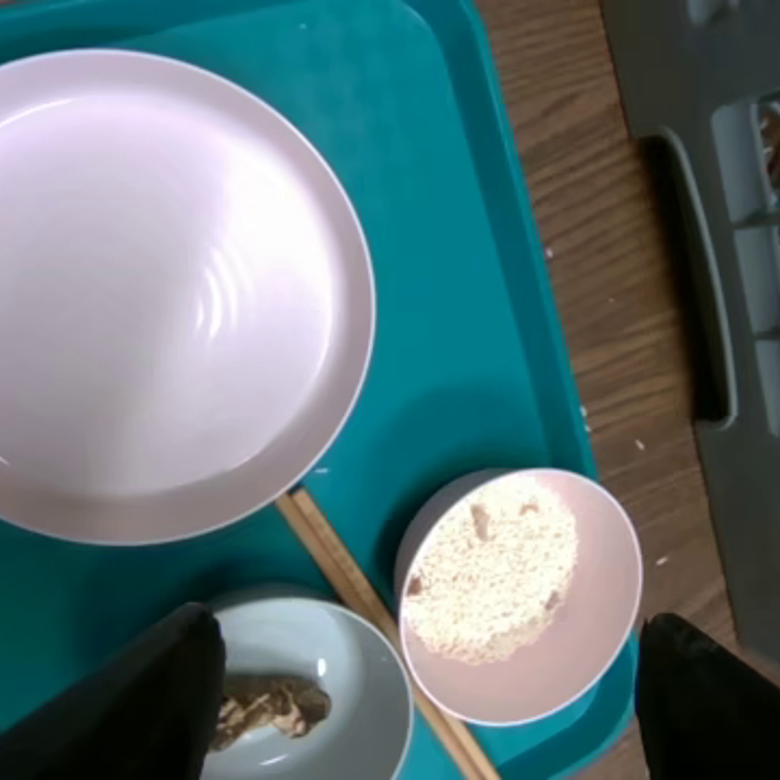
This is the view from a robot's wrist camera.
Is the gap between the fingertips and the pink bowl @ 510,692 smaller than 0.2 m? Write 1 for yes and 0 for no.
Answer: 0
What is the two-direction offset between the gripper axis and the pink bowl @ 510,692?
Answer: To line the gripper up with the pink bowl @ 510,692 in its own frame, it should move 3.7 cm to the right and 20.4 cm down.
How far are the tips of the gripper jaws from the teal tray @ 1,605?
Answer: Looks like 26.6 cm.
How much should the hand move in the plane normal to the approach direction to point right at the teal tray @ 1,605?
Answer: It's 17.7 cm to the left and 13.3 cm down in the gripper's frame.
